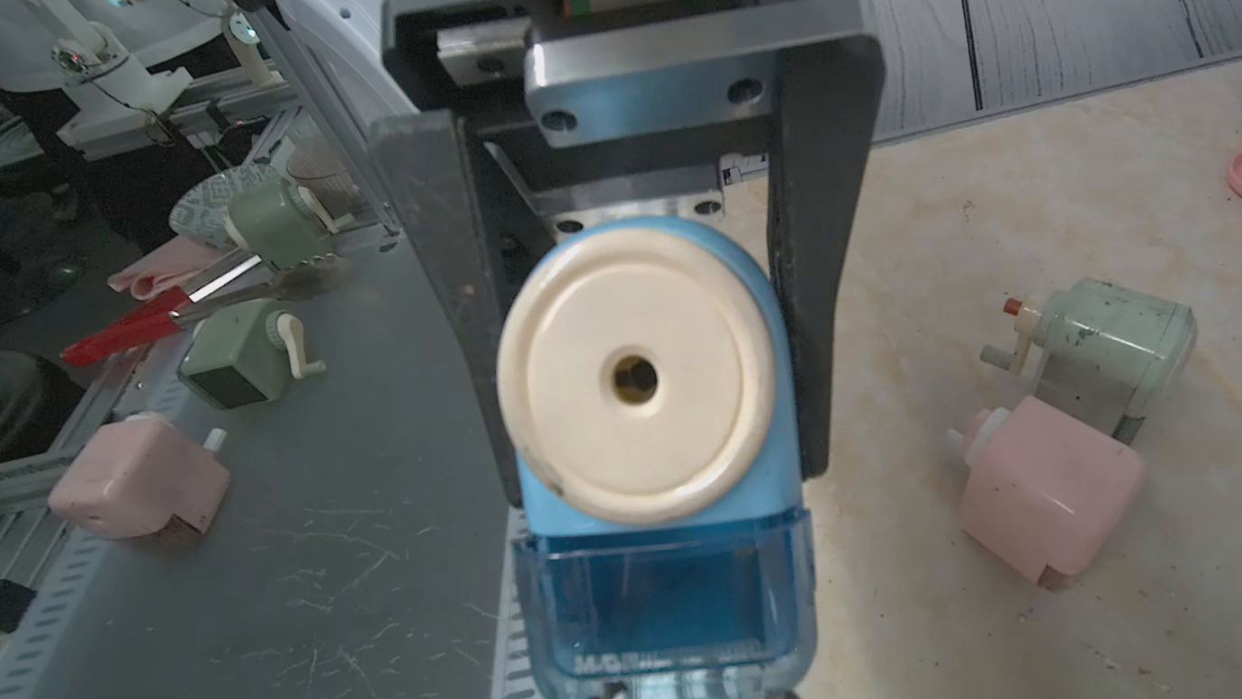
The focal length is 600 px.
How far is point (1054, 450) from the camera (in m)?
0.30
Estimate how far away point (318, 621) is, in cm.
39.8
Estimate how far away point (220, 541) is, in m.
0.45
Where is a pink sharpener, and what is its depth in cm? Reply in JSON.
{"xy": [1057, 478], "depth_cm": 29.0}
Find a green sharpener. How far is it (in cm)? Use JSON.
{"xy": [241, 362], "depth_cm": 49.6}
